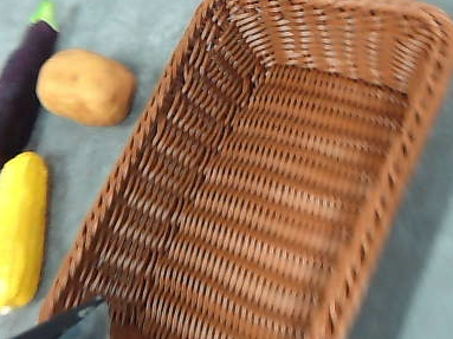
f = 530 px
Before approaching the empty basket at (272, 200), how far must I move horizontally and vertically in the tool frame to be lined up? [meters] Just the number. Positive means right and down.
(-0.021, 0.057)
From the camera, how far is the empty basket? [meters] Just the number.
0.374
